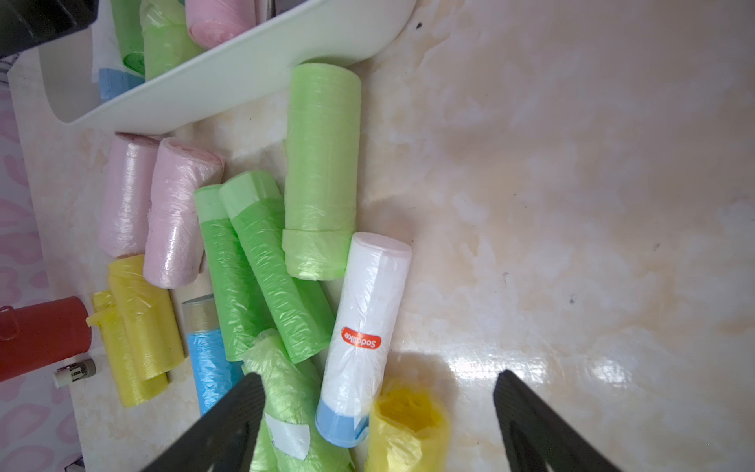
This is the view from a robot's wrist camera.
(1) Give the horizontal offset in the image from the fingertips to the red label.
Solution: Left 0.005 m.
(2) Along the gripper's own up/down axis, how far is the yellow roll located at x=137, y=390 from the gripper's pointing line?
Solution: Down 0.204 m.
(3) State the lateral offset of the yellow roll located at x=137, y=390 with respect to the gripper tips.
Solution: Left 0.282 m.
(4) Would a 0.2 m advance of the TCP along its approach vector fall short of the yellow roll located at x=137, y=390? Reply YES or NO.
Solution: NO.
